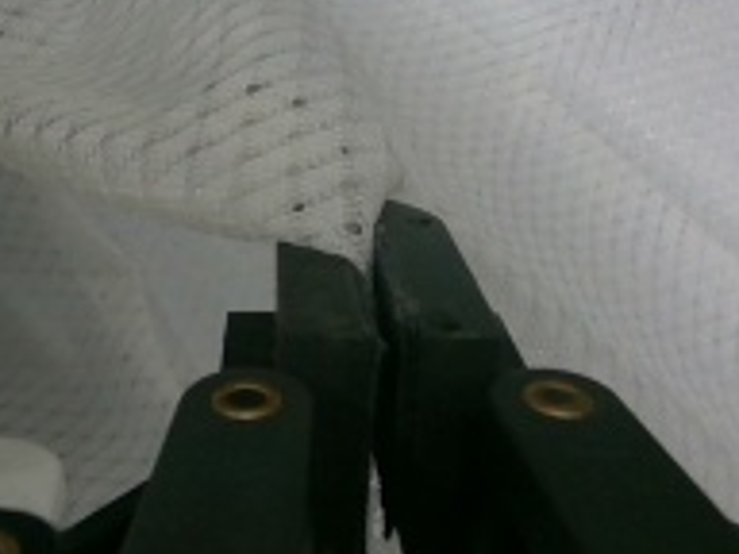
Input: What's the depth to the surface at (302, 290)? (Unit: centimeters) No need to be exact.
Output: 9
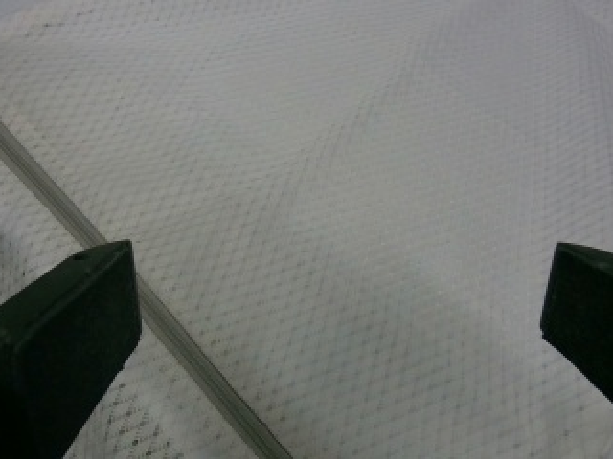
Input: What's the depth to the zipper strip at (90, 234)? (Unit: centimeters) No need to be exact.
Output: 20
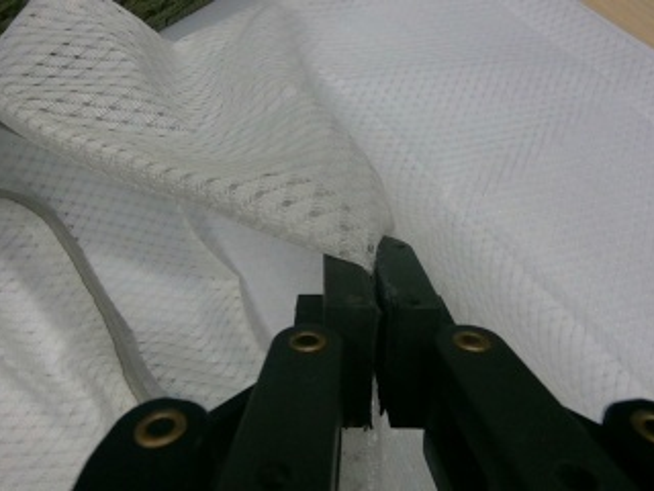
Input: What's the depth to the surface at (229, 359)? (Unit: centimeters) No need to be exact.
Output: 21
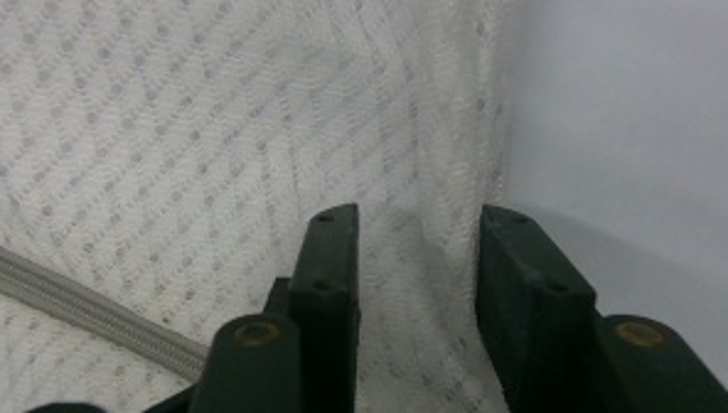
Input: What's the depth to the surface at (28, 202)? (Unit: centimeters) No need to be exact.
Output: 14
